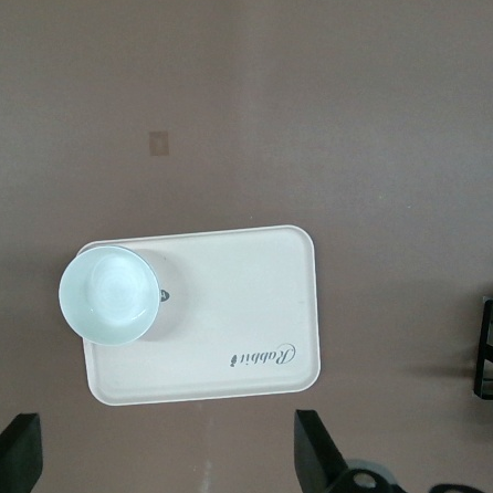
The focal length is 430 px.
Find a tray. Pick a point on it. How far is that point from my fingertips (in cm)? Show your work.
Where the fingertips would meet: pixel (169, 419), depth ≈ 16.4 cm
Tray: pixel (233, 333), depth ≈ 56.2 cm
Ahead = object depth - fingertip depth = 56.2 - 16.4 = 39.8 cm
Right of the fingertips ≈ 5.9 cm
Down from the fingertips ≈ 3.6 cm
Distance = √(ahead² + right² + down²) = √(39.8² + 5.9² + 3.6²) = 40.4 cm
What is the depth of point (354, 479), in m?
0.11
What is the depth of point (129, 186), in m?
0.54
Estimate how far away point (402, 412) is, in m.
0.57
